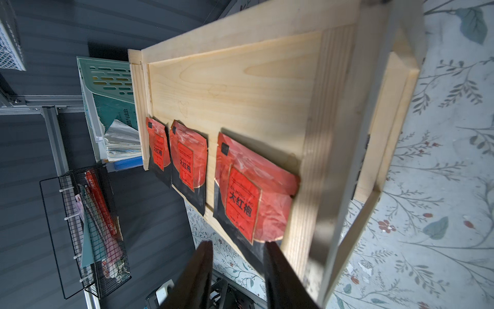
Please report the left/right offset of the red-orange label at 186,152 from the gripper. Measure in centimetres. left by 6.2
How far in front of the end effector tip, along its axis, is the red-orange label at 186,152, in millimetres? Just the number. 112
